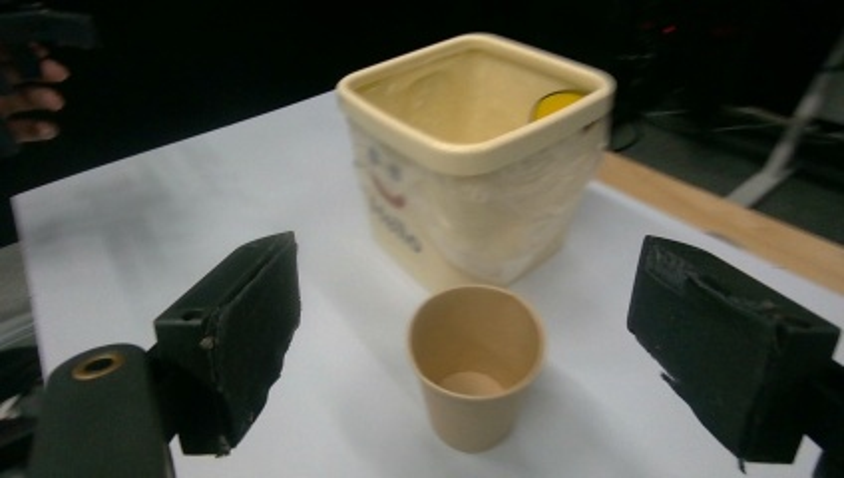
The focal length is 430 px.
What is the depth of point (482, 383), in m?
0.295
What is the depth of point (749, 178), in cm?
151.8
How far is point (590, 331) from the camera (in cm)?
32.6
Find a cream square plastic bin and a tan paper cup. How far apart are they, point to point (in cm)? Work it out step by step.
Cream square plastic bin: at (476, 164), depth ≈ 24.9 cm
Tan paper cup: at (476, 339), depth ≈ 28.0 cm
Difference across the image ≈ 10.8 cm
Depth difference = 28.0 − 24.9 = 3.1 cm
Straight-line distance = √(difference across the image² + depth difference²) = √(10.8² + 3.1²) = 11.2 cm
